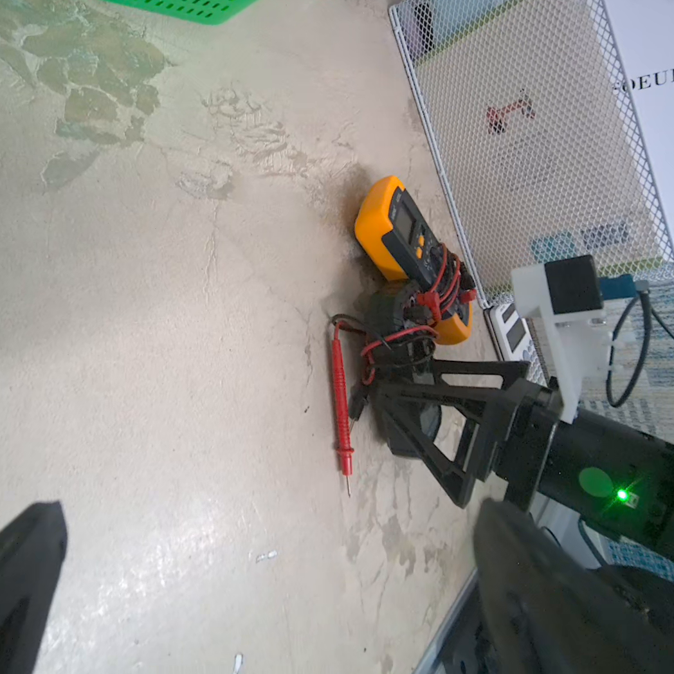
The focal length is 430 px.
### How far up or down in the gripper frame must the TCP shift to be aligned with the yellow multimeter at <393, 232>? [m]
0.031 meters down

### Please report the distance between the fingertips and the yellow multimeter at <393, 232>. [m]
approx. 0.266 meters

